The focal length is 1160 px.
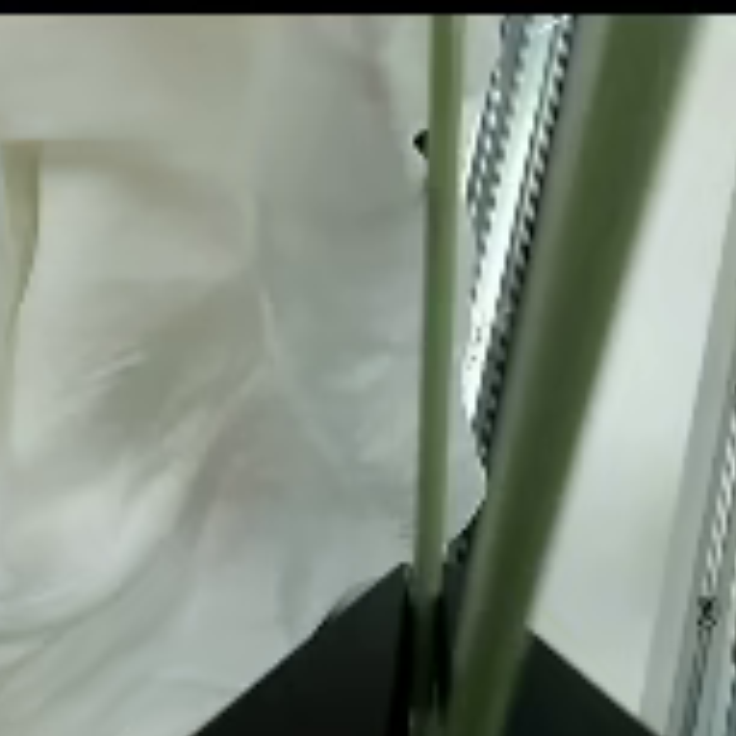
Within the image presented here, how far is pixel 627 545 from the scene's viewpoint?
0.352m

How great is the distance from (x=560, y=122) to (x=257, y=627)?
170mm

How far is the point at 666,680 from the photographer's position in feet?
1.162

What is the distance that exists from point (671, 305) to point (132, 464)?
0.595ft

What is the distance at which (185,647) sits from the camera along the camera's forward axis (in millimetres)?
284

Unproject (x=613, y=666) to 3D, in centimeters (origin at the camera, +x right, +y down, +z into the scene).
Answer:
(7.5, 9.1, 34.7)

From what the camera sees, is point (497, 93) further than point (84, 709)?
Yes

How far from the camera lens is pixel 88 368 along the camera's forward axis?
0.875 feet

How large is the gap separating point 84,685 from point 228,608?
0.138ft

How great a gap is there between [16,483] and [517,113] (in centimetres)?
18.5

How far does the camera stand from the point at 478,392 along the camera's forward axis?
1.114 feet

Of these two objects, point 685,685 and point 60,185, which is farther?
point 685,685

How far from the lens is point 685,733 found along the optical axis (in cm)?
35.1

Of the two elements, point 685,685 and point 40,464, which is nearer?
point 40,464

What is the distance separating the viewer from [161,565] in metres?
0.278

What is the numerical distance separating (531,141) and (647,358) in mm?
76

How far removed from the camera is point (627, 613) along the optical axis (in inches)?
13.78

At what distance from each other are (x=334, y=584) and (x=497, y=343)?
0.091 metres

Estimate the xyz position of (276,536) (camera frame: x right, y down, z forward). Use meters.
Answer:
(-0.024, 0.044, 0.297)

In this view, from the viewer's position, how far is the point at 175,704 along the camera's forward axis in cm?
28.0

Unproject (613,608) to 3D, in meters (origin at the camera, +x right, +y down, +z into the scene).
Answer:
(0.075, 0.074, 0.348)
